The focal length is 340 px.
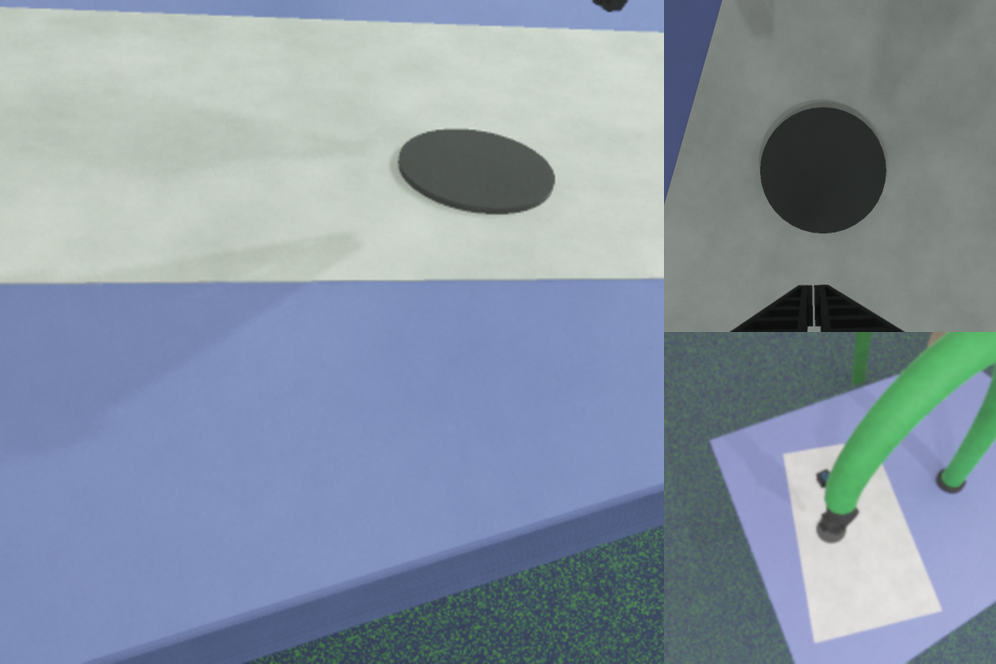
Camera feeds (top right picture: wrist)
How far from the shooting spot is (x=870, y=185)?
24.7 centimetres

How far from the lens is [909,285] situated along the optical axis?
25.4 cm

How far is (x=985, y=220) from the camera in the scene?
0.257 metres

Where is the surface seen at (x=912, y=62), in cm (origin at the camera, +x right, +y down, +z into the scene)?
(5.9, -7.4, 25.2)

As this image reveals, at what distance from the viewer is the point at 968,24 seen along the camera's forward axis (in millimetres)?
254

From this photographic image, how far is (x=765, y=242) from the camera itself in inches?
9.67

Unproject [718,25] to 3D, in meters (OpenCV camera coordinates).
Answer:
(-0.079, -0.099, 0.241)

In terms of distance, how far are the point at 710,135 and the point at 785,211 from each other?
7.7cm

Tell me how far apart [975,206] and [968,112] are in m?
0.069

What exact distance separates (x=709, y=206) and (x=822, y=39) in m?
0.144

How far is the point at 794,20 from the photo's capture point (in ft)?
0.803

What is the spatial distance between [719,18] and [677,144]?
3.70 inches

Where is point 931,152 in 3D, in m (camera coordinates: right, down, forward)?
(0.074, -0.010, 0.254)

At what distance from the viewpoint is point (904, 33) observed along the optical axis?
0.823 ft

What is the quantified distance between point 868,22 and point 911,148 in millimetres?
96

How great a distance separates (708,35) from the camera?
24.1 cm

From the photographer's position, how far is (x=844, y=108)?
0.248 metres
